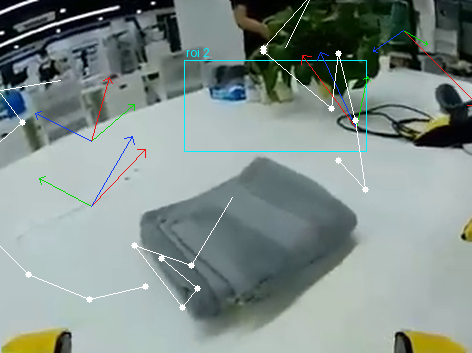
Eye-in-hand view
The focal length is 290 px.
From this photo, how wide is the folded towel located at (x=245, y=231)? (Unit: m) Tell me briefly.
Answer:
Something like 0.198 m.
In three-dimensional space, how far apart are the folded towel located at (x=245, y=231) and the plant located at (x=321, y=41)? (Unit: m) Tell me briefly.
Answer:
Estimated: 0.544 m.
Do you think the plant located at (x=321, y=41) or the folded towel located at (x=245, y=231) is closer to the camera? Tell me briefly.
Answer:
The closer one is the folded towel.
